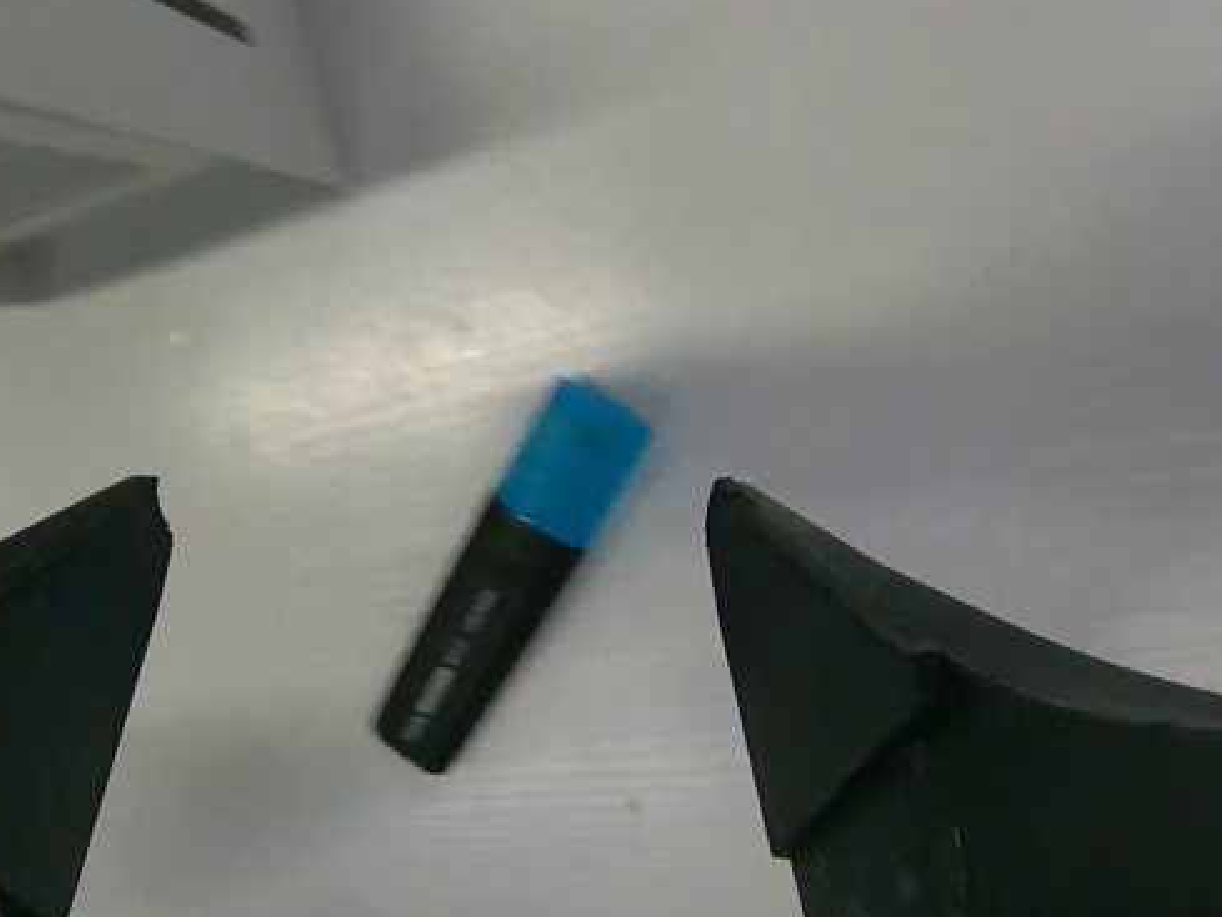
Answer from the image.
[request] Determine whether the glossy blue cap near (586, 443) is narrower than 2 inches. Answer in JSON.
[reply] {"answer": true}
